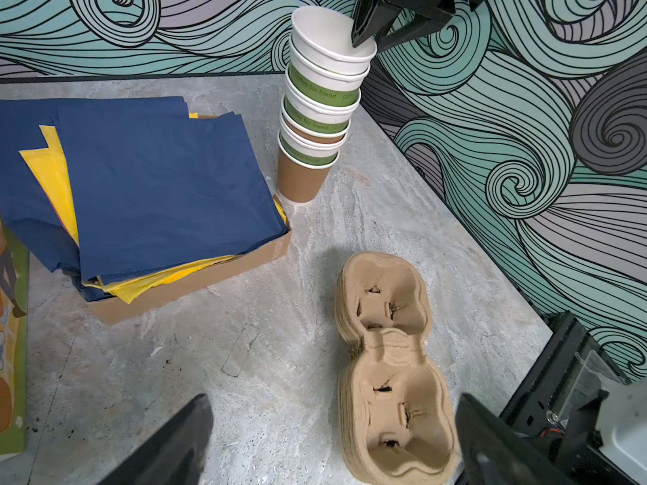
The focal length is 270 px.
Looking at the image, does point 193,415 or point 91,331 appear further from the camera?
point 91,331

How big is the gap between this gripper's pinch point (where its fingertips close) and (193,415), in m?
0.043

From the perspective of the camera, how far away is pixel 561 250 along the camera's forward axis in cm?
48.3

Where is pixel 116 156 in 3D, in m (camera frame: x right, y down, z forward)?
(-0.230, -0.090, 0.315)

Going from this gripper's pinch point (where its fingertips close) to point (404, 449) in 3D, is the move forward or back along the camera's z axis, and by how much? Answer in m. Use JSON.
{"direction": "forward", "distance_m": 0.162}

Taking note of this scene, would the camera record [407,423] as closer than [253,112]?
Yes

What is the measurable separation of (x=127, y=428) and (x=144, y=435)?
0.016 meters

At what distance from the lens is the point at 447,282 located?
0.445m

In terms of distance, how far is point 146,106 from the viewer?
0.350 meters

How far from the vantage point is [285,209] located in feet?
1.399

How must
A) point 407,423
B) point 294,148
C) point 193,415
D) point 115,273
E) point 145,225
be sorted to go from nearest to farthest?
point 193,415, point 115,273, point 407,423, point 145,225, point 294,148

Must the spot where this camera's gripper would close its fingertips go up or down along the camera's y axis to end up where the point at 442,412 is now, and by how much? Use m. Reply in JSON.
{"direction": "down", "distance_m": 0.098}

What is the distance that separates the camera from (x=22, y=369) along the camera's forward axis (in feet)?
0.799

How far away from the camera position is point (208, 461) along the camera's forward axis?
249 millimetres

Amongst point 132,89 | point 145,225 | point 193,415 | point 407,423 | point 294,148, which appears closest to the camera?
point 193,415

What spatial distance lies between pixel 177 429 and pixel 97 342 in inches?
10.71

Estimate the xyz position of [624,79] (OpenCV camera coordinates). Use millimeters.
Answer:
(421, -212, 368)

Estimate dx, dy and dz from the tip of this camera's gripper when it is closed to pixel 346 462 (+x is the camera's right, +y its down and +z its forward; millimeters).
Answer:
(18, 131, 145)

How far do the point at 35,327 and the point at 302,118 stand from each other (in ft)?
1.073

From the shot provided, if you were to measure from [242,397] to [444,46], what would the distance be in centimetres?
66.0

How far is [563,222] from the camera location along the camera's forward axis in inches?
18.48

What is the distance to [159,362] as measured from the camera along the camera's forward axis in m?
0.279

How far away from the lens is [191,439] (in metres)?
0.079

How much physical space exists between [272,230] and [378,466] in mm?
256

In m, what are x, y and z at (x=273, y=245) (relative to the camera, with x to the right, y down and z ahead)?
(-0.060, 0.004, 0.337)

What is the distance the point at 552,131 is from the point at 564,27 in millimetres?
136
